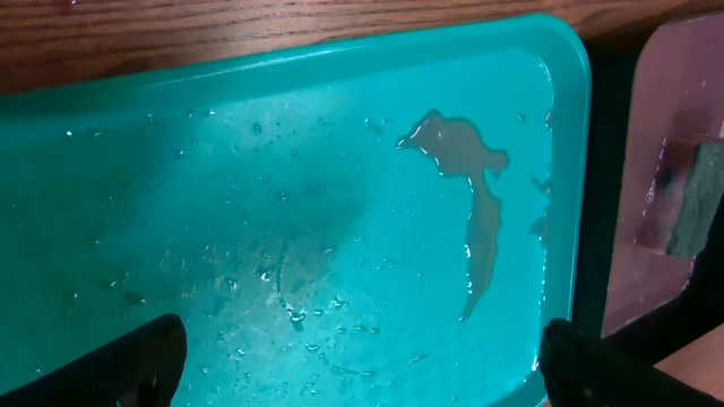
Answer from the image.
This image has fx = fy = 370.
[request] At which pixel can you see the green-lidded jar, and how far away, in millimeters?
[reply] no green-lidded jar in view
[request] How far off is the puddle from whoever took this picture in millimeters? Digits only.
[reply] 230
